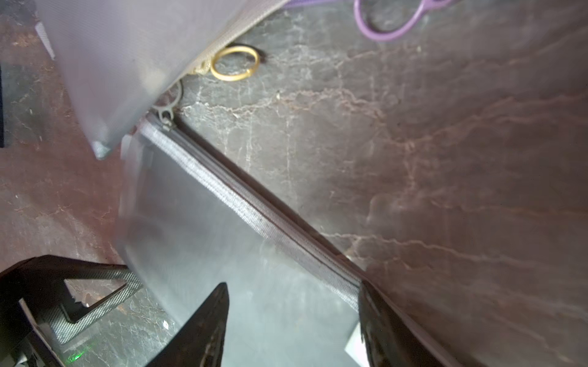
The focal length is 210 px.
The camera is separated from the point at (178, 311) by 0.16 m.
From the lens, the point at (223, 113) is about 0.12 m away.
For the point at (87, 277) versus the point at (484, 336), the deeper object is the point at (87, 277).
